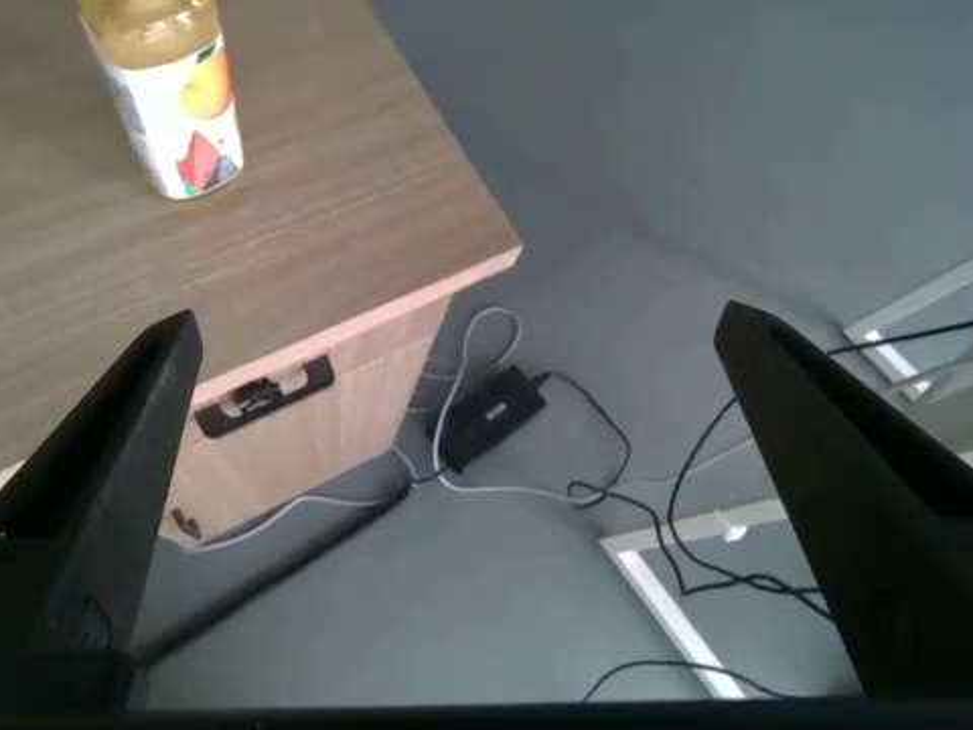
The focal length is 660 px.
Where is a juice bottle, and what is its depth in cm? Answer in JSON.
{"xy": [169, 92], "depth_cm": 33.6}
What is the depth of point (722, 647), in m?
1.099
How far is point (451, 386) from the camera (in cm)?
121.7
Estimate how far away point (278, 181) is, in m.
0.448
